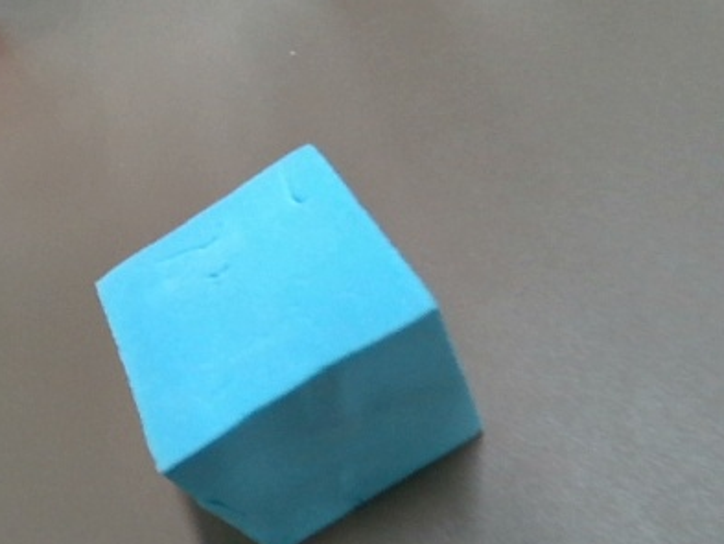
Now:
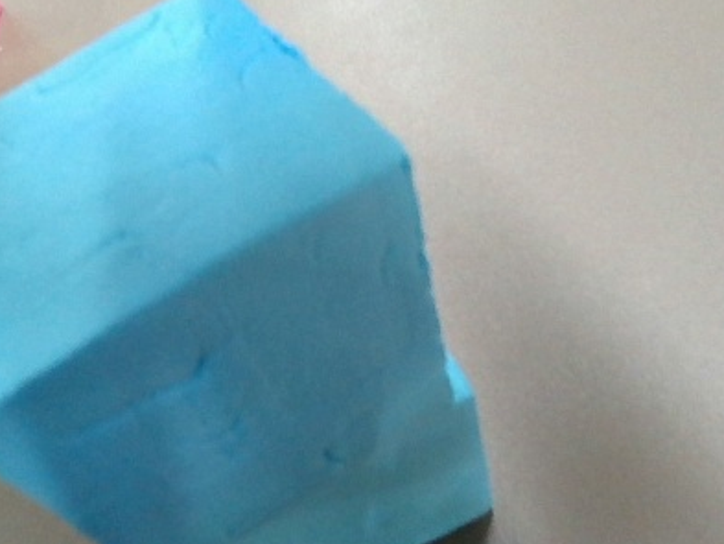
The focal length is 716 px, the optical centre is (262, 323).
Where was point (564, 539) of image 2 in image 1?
[555, 453]
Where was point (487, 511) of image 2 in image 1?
[477, 432]
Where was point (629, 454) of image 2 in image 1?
[612, 367]
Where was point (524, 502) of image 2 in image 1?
[514, 423]
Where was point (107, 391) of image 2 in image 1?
moved
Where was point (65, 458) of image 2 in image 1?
moved
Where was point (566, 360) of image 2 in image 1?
[547, 286]
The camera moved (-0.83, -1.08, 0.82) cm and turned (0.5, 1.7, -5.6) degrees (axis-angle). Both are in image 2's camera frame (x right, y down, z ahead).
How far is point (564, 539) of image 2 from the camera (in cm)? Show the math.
Match in image 1: (555, 453)
Lens distortion: small
Without the rotation = (555, 453) rotated by (-0.5, -1.7, 5.6) degrees = (517, 485)
Parallax in y = 485 - 539 = -54 px
Pixels from centre = 485 - 323 = 162 px
Depth = (focal length * move down - pixels from centre * move ahead) / parallax = (716 * (-1.08) - 162 * 0.82) / (-54) = (-773.28 - 132.84) / (-54) = -906.12 / (-54) = 16.8 cm
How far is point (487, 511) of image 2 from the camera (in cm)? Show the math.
Match in image 1: (477, 432)
Lens distortion: small
Without the rotation = (477, 432) rotated by (-0.5, -1.7, 5.6) degrees = (443, 457)
Parallax in y = 457 - 511 = -54 px
Pixels from centre = 457 - 323 = 134 px
Depth = (focal length * move down - pixels from centre * move ahead) / parallax = (716 * (-1.08) - 134 * 0.82) / (-54) = (-773.28 - 109.88) / (-54) = -883.16 / (-54) = 16.4 cm
